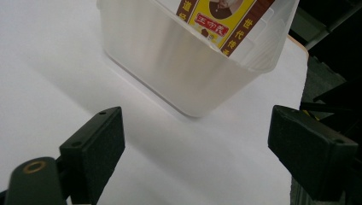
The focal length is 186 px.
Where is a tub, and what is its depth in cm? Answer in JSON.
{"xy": [171, 56], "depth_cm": 13.3}
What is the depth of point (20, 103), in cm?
14.1
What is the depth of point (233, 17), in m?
0.142
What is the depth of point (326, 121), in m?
1.218
